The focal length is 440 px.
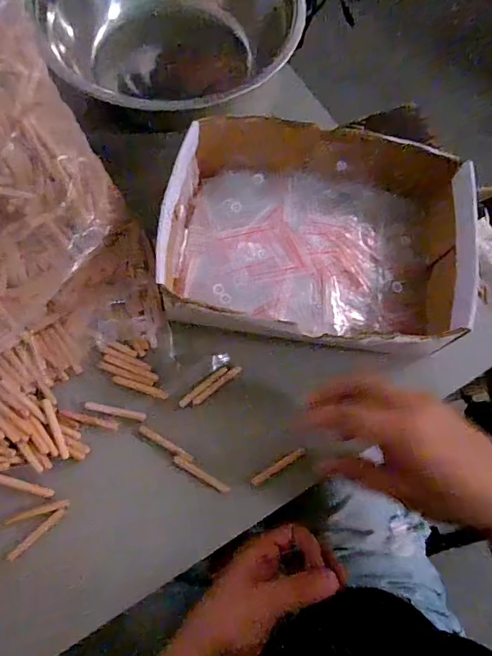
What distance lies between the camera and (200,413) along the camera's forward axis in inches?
13.87

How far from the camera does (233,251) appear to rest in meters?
0.391

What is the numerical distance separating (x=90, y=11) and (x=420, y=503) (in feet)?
1.710

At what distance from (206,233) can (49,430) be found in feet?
0.704

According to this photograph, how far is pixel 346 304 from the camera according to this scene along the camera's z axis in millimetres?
387

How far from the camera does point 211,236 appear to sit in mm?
397

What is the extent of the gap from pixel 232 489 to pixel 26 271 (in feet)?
0.800

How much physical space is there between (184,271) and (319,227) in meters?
0.129

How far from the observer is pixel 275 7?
0.444 metres

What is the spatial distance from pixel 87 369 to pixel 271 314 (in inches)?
6.33

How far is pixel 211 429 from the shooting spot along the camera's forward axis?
349 millimetres

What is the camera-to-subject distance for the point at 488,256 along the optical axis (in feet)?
2.523

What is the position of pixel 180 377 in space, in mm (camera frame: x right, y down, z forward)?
(-55, 41, 360)

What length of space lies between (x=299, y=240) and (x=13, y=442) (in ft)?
0.949

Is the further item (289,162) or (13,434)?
(289,162)

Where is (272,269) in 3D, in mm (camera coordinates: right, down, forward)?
(23, -51, 388)

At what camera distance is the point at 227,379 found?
361 millimetres

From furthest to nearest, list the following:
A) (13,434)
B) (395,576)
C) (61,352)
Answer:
(395,576) → (61,352) → (13,434)

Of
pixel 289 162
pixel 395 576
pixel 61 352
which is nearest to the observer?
pixel 61 352

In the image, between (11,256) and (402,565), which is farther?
(402,565)

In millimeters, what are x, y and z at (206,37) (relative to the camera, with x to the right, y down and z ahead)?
(-42, -301, 466)

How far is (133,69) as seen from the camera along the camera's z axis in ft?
1.541

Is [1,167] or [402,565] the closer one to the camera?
[1,167]
